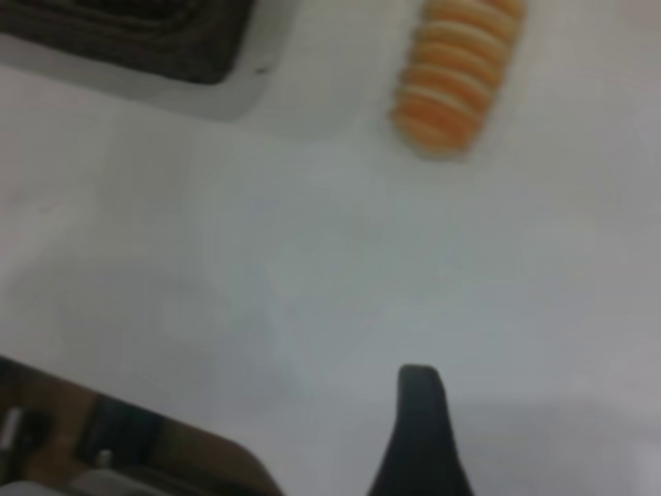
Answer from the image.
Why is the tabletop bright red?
It isn't red; it's whitish-grey

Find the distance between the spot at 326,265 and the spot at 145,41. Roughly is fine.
17 centimetres

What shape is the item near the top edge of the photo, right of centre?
Long with a rounded end

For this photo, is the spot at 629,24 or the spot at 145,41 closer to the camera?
the spot at 145,41

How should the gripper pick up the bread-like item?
Gently, across its narrow width

